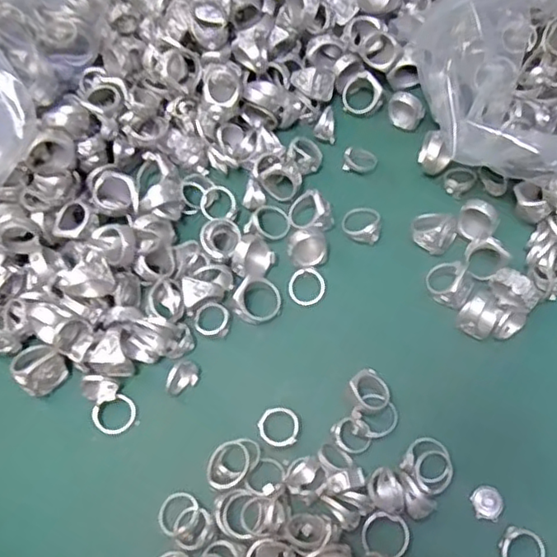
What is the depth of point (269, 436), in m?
0.345
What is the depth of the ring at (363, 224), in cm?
40.2
